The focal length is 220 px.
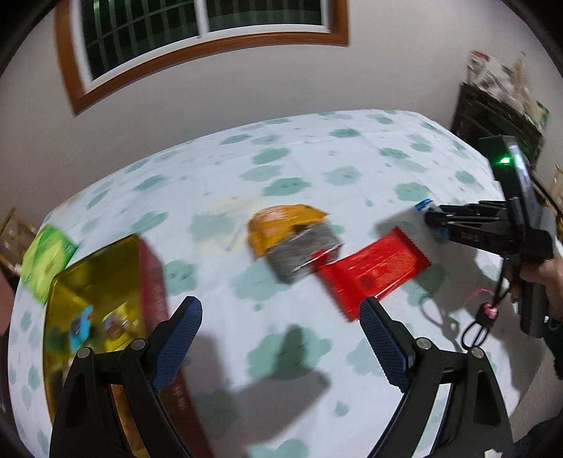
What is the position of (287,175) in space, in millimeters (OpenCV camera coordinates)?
(10, -96, 317)

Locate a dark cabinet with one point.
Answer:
(493,116)

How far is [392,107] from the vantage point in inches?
48.26

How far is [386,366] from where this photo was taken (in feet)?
0.231

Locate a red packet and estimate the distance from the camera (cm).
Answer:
(373, 271), 19.0 cm

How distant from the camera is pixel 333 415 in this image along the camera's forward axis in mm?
124

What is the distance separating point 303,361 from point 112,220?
0.362m

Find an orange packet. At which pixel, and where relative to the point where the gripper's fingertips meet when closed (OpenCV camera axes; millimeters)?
(282,222), offset (2, -52, 85)

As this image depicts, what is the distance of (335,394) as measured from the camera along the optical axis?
0.137m

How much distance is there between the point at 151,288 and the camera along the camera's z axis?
0.556 ft

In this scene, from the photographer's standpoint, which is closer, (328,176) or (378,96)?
(328,176)

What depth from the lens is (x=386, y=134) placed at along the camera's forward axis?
414 mm

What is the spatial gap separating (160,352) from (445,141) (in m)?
0.677

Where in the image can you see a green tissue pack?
[46,257]

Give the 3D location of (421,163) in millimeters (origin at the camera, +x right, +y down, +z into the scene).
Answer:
(269, -144, 332)

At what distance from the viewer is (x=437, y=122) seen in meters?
1.434

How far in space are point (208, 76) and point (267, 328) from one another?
1.113 meters

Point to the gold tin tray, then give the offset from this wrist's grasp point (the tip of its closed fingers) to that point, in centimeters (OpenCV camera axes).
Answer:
[148,268], offset (-12.8, -0.7, 5.0)

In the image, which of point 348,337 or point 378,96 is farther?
point 378,96

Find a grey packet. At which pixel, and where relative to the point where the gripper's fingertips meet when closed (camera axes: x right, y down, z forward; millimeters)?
[303,254], offset (20, -22, 63)

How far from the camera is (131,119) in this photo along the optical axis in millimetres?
771

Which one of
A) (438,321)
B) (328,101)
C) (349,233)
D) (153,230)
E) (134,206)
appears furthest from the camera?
(328,101)

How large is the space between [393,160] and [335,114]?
0.253 m
